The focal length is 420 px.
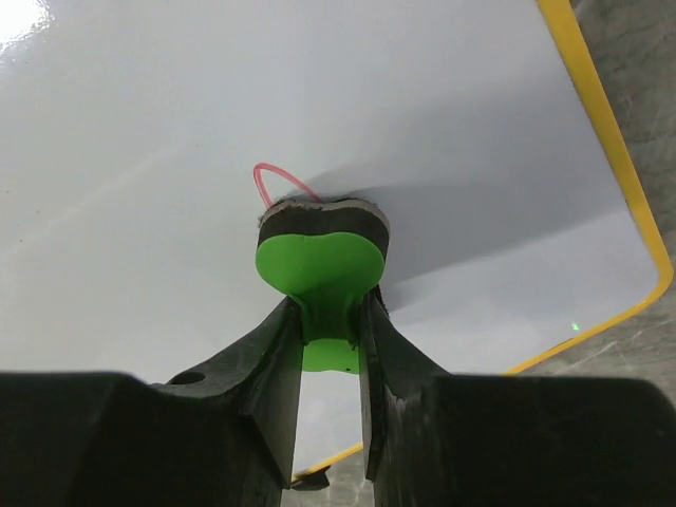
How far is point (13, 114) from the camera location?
4.23 inches

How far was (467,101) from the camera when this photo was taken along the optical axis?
14.2cm

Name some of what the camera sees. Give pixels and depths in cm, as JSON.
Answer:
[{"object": "pink stroke", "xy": [289, 177], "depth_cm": 13.5}, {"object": "board", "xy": [158, 158], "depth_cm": 12.2}, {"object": "green eraser", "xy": [320, 262], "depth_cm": 12.0}]

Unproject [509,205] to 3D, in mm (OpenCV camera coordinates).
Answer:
(67, -19, 171)

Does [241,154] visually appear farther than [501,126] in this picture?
No

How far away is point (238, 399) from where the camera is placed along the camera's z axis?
62 mm

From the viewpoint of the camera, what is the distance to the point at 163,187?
128 mm

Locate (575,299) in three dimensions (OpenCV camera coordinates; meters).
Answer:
(0.116, 0.024, 0.210)

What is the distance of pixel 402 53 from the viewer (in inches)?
5.05

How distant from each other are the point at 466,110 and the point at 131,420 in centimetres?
13.9

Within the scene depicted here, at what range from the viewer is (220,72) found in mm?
110

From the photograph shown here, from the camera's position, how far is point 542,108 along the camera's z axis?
14.5cm

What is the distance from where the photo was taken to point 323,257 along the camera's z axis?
119 mm

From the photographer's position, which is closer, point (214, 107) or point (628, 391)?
point (628, 391)

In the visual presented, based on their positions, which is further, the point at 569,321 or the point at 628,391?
the point at 569,321

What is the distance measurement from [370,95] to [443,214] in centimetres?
6.0

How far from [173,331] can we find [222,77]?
108 mm

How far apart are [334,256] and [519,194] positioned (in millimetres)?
91
